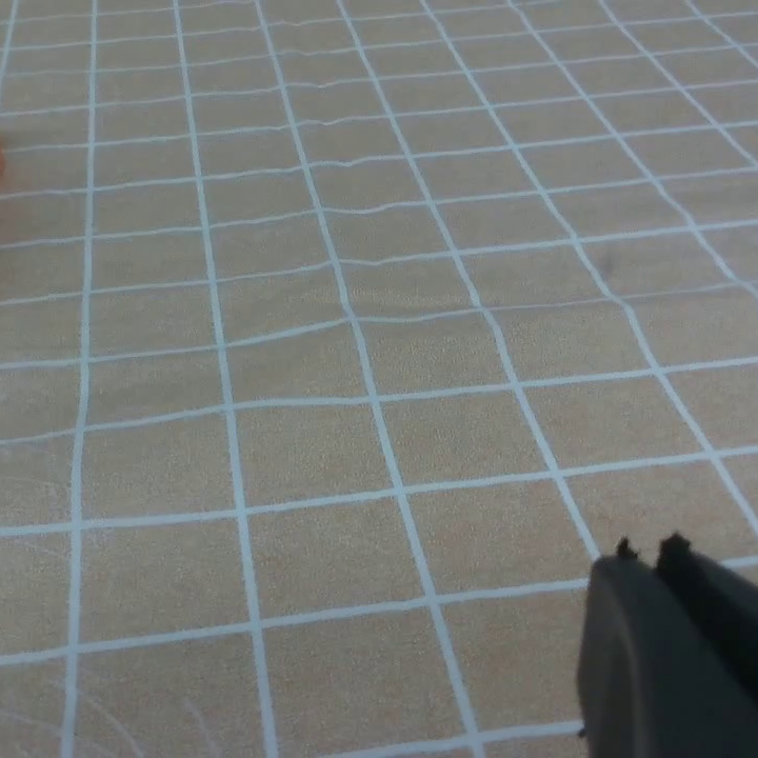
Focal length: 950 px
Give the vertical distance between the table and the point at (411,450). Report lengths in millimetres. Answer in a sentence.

It's 0mm up.

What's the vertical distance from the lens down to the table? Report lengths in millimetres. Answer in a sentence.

The camera is at 219mm.

